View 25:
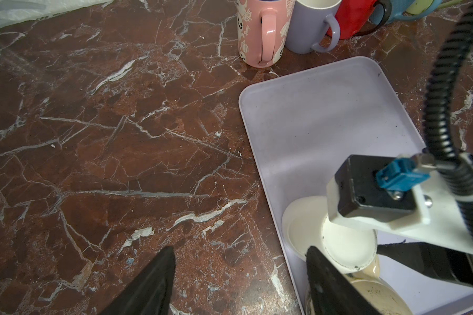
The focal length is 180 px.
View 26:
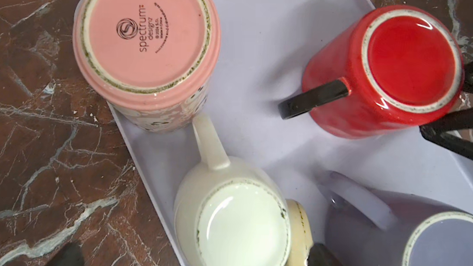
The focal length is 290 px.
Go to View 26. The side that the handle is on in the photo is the right.
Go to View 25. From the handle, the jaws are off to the left as seen in the photo.
